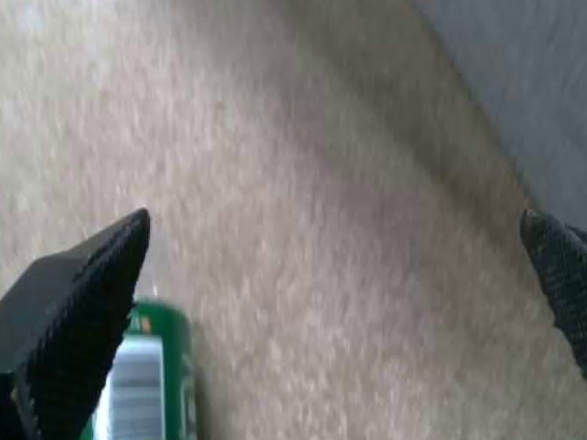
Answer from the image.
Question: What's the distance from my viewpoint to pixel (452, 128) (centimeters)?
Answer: 27.0 cm

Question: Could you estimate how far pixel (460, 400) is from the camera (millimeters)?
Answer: 203 mm

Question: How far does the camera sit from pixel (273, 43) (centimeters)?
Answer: 31.0 cm

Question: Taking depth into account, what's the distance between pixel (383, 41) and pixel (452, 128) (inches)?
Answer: 2.9 in

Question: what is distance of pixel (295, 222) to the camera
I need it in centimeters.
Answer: 24.7 cm

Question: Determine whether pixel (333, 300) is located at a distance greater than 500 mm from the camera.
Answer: nope

